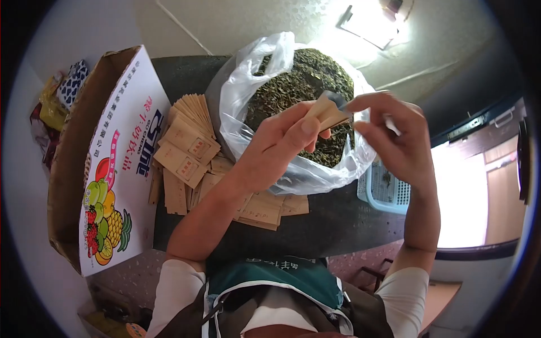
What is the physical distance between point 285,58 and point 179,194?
0.342m

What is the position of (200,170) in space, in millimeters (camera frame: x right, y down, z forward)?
(-139, 18, 336)

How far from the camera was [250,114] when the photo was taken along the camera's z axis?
276 millimetres

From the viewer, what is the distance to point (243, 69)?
221 mm

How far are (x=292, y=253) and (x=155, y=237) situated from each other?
33.6 centimetres

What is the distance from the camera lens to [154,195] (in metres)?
0.319

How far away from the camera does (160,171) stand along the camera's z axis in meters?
0.317

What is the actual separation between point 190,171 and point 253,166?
20.7cm

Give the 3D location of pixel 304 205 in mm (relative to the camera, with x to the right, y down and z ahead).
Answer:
(85, 103, 392)

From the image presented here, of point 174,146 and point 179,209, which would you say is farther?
point 179,209

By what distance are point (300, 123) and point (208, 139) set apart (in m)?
0.221

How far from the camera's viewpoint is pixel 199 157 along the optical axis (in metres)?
0.334

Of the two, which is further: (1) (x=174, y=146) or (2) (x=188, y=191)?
(2) (x=188, y=191)

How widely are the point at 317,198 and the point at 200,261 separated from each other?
0.999 ft

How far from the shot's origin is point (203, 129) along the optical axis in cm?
31.7

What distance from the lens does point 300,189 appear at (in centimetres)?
26.0

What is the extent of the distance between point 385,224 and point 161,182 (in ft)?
2.085

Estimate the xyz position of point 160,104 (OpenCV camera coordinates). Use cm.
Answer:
(-21.9, -11.7, 28.8)

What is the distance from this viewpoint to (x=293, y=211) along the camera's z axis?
1.282ft

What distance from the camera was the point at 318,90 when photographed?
32.5 cm
